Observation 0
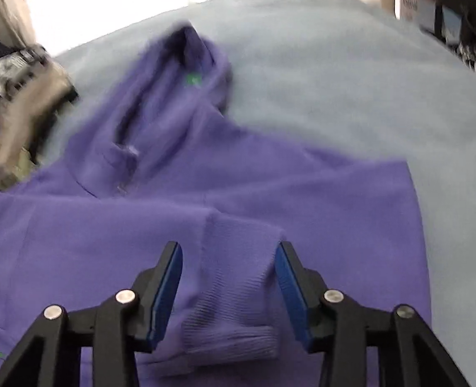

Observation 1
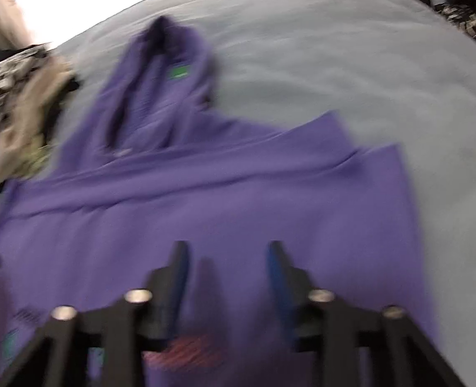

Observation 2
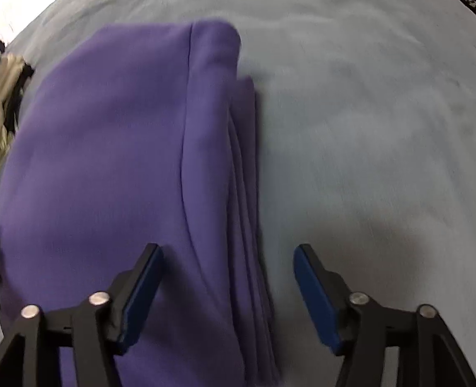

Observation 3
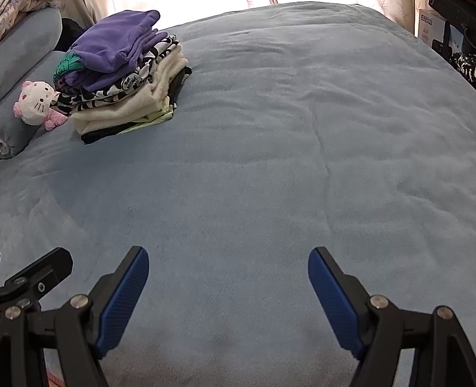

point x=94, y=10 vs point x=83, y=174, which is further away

point x=94, y=10

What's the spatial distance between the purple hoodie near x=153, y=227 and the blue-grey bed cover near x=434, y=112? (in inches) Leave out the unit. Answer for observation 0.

13.2

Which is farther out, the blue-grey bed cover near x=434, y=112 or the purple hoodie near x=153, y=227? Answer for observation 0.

blue-grey bed cover

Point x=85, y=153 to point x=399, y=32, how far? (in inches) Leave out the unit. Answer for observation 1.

19.5

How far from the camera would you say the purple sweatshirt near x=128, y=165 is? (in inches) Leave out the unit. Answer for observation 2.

5.2

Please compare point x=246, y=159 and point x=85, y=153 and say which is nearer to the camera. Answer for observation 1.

point x=246, y=159

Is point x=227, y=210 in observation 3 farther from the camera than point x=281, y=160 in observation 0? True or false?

True.

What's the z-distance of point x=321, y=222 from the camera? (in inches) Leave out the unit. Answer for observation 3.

11.6

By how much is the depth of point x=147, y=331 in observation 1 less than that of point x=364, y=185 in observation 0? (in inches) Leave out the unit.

4.5

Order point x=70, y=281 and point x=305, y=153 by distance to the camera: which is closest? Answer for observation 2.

point x=70, y=281

